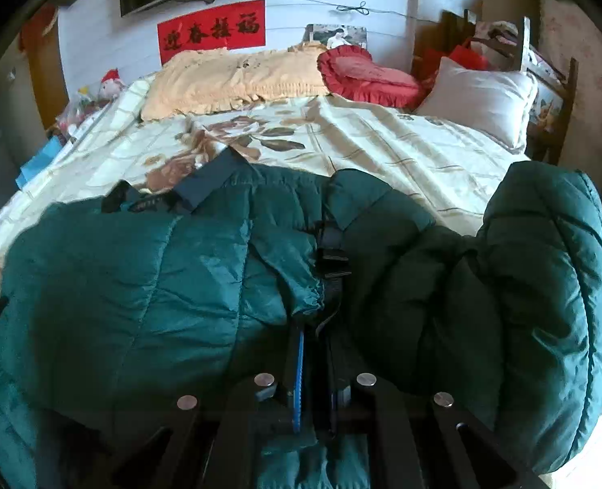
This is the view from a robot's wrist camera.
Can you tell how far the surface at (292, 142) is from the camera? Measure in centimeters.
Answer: 32.9 cm
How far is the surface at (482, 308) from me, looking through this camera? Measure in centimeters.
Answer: 8.3 cm
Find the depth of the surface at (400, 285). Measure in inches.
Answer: 4.7 in
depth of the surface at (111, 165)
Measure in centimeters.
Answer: 34.2 cm
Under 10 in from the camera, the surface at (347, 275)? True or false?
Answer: true
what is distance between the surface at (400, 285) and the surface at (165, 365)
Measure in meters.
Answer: 0.119 m
